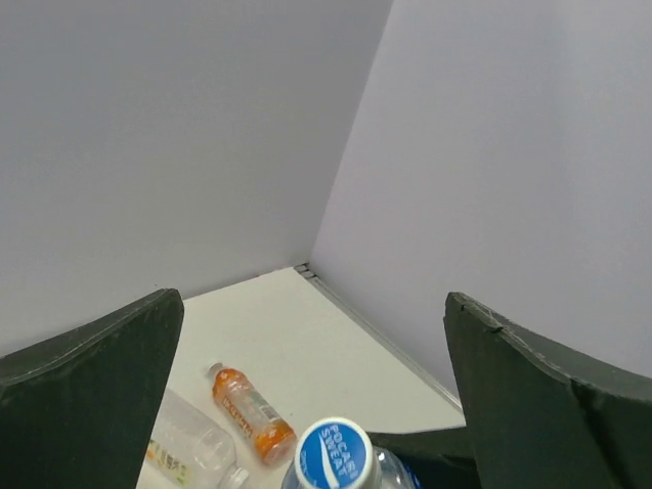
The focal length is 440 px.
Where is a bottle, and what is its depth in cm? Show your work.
Location: (267, 433)
Opposite edges: (235, 422), (264, 400)
Size in pixels = sqrt((264 - 235)^2 + (422 - 400)^2) = 36 px
Real size ≈ 6.0 cm
Distance from the camera = focal length * real size / size in pixels = 440 * 6.0 / 36 = 73.3 cm
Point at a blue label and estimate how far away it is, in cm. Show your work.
Location: (331, 458)
Opposite edges: (298, 455), (365, 455)
Size in pixels = 365 - 298 = 67 px
Real size ≈ 2.5 cm
Distance from the camera = focal length * real size / size in pixels = 440 * 2.5 / 67 = 16.4 cm
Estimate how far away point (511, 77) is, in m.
0.816
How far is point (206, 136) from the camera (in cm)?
79.9
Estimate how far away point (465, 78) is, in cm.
87.4
